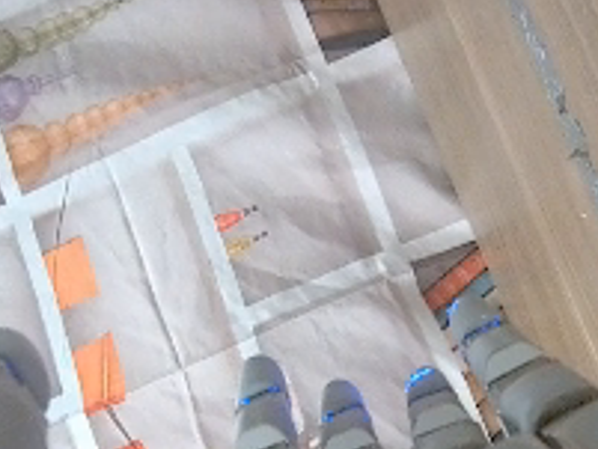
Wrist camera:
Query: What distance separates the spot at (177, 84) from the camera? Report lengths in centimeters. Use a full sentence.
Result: The distance from the camera to the spot at (177, 84) is 66.0 cm.
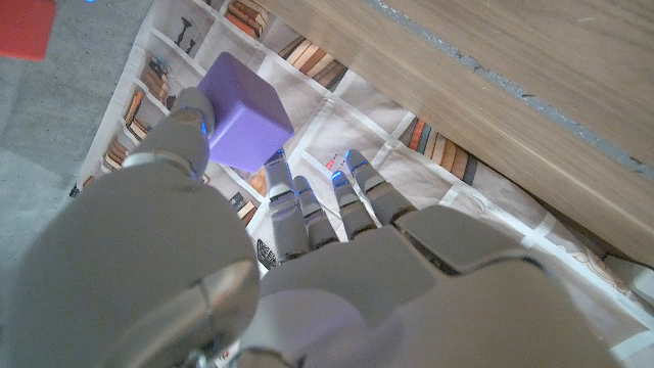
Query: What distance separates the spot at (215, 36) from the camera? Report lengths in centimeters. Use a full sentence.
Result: The distance from the camera to the spot at (215, 36) is 67.3 cm.
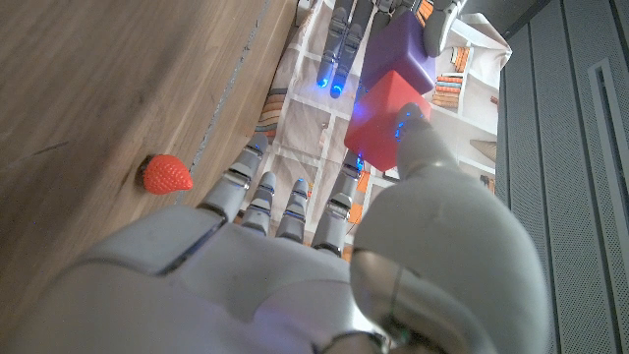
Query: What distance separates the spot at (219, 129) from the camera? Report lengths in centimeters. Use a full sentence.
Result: The distance from the camera to the spot at (219, 129) is 40.1 cm.
